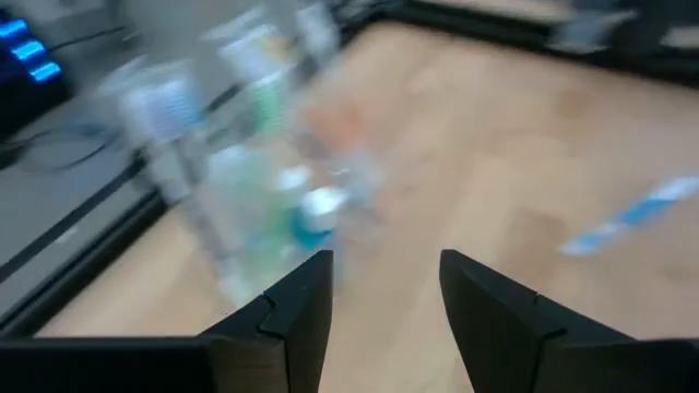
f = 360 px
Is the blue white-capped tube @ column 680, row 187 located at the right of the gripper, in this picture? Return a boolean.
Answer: True
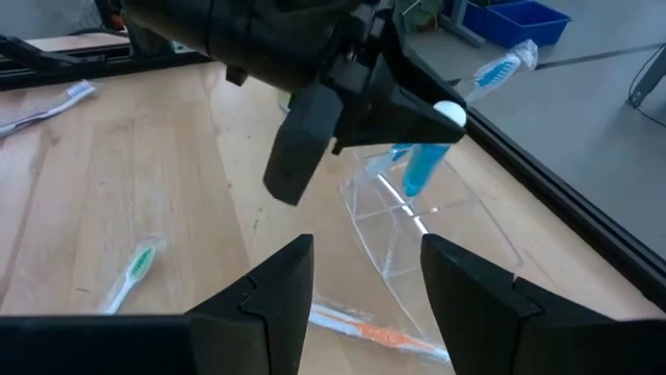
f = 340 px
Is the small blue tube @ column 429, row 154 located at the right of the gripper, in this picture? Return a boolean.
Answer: True
